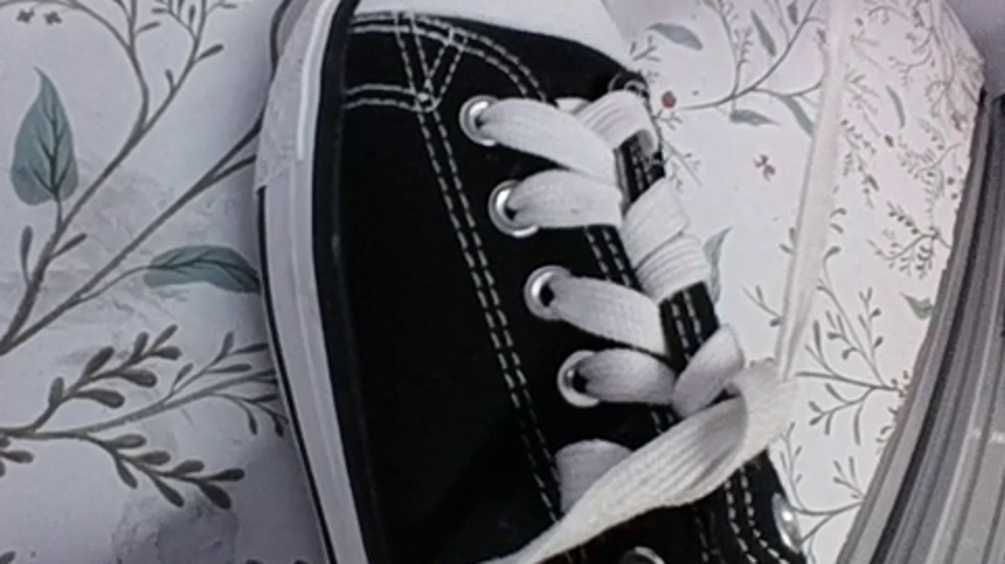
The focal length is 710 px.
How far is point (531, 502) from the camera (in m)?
0.100
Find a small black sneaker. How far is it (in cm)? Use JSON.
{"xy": [537, 425], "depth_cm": 10.5}
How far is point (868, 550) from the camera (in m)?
0.180
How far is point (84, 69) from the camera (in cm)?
14.1
